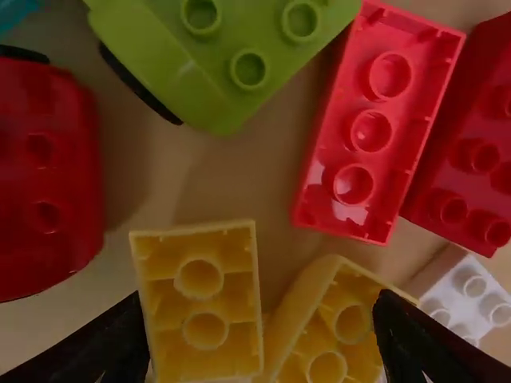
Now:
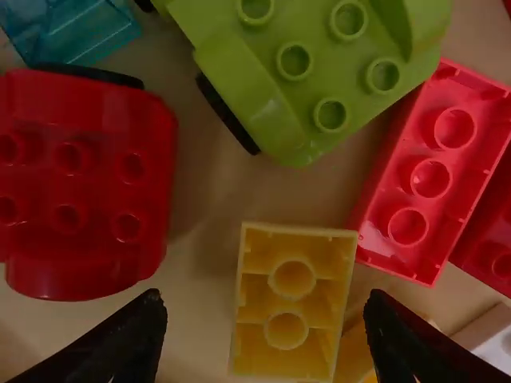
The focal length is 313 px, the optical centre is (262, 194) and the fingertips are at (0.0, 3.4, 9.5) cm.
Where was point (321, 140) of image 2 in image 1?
[244, 99]
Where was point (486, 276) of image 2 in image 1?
[435, 225]
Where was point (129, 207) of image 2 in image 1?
[45, 194]
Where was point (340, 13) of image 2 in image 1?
out of view
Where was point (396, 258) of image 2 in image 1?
[347, 220]
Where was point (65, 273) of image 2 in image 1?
out of view
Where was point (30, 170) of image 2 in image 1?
out of view
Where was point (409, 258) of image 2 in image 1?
[360, 218]
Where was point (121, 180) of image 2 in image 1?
[32, 165]
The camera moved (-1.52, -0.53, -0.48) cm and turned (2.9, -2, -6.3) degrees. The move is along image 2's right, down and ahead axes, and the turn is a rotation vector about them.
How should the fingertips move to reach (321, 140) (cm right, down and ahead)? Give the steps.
In image 1: (244, 99)
Lens distortion: small
With the camera's turn undone = (244, 99) rotated by (-2.9, 2, 6.3) degrees = (265, 115)
Parallax in x = 265 - 321 = -56 px
Pixels from centre = 265 - 262 = 3 px
Depth = (focal length · move right - pixels from centre · move ahead) / parallax = (313 · (-1.52) - 3 · (-0.48)) / (-56) = (-475.76 - (-1.44)) / (-56) = -474.32 / (-56) = 8.5 cm
Right of the camera = (x - centre x) · depth / focal length = (321 - 262) · 8.5 / 313 = 1.6 cm
Down from the camera = (y - centre y) · depth / focal length = (140 - 194) · 8.5 / 313 = -1.5 cm
Offset = (right, down, depth) - fingertips = (1.6, -1.5, 8.5) - (0.0, 3.4, 9.5) = (1.6, -4.9, -1.0) cm
Would closing now pinch that exact spot? no
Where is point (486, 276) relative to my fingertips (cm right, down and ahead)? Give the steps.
In image 1: (435, 225)
Lens distortion: small
With the camera's turn undone = (435, 225) rotated by (-2.9, 2, 6.3) degrees = (445, 262)
Parallax in x = 445 - 486 = -41 px
Pixels from centre = 445 - 262 = 183 px
Depth = (focal length · move right - pixels from centre · move ahead) / parallax = (313 · (-1.52) - 183 · (-0.48)) / (-41) = (-475.76 - (-87.84)) / (-41) = -387.92 / (-41) = 9.5 cm
Right of the camera = (x - centre x) · depth / focal length = (486 - 262) · 9.5 / 313 = 6.8 cm
Down from the camera = (y - centre y) · depth / focal length = (276 - 194) · 9.5 / 313 = 2.5 cm
Offset = (right, down, depth) - fingertips = (6.8, 2.5, 9.5) - (0.0, 3.4, 9.5) = (6.8, -0.9, 0.0) cm
Would closing now pinch that exact spot? no
